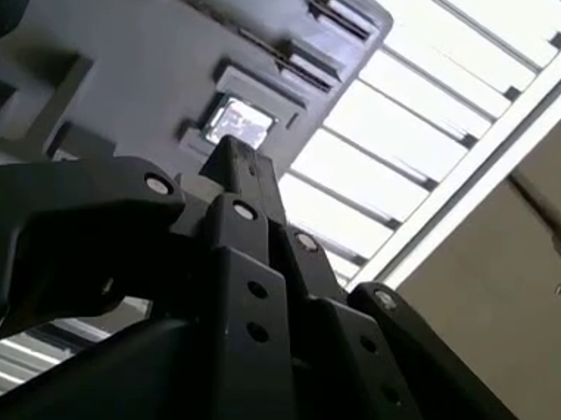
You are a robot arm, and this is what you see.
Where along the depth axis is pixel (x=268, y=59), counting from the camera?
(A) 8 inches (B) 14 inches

B

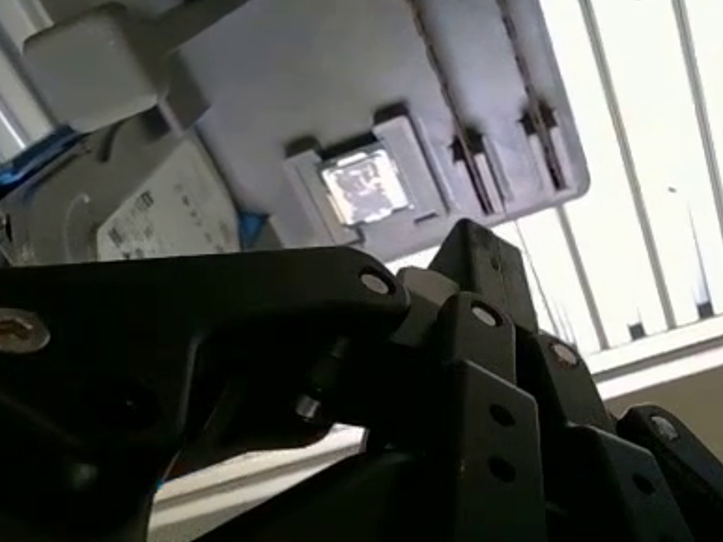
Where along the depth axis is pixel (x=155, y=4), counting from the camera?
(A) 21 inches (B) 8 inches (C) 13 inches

C

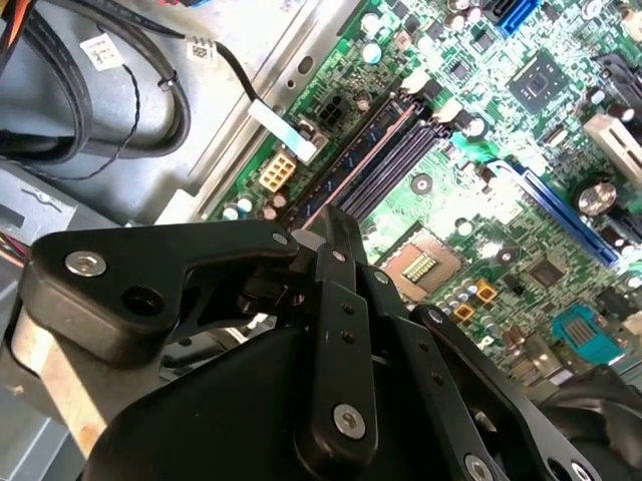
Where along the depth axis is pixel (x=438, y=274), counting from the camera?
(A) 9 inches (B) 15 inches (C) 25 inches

A

